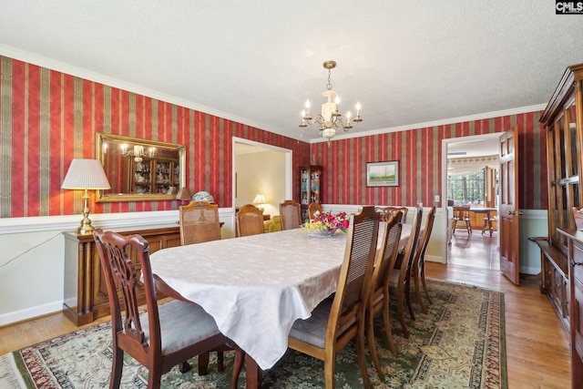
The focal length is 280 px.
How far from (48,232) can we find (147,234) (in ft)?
2.74

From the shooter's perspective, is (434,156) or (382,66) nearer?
(382,66)

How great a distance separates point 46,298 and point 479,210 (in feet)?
28.9

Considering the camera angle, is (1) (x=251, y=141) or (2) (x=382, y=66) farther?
(1) (x=251, y=141)

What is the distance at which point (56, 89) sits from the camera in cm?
262

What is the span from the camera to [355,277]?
143 cm

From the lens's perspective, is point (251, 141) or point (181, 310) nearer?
point (181, 310)

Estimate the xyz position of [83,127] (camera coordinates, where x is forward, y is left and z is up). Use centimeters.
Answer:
(279, 208, 67)

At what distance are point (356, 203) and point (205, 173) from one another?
3007 millimetres

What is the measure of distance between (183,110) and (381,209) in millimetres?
2998

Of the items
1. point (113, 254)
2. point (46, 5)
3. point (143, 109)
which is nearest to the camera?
point (113, 254)

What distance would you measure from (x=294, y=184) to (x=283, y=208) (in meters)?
2.25

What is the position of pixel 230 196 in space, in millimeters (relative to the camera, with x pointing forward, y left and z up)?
(4273, 939, -28)

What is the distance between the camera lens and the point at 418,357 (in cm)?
189

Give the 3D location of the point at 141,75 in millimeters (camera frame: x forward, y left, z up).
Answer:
(2875, 1540, 1227)

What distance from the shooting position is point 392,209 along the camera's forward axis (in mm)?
3752

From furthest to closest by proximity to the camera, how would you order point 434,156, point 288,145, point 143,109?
1. point 288,145
2. point 434,156
3. point 143,109

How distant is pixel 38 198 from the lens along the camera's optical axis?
2.52 metres

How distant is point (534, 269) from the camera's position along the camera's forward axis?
388 centimetres

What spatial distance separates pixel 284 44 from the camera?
2.26m

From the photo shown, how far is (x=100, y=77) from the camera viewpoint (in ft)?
9.46

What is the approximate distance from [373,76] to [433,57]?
569 mm

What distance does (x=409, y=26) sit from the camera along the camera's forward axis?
79.6 inches
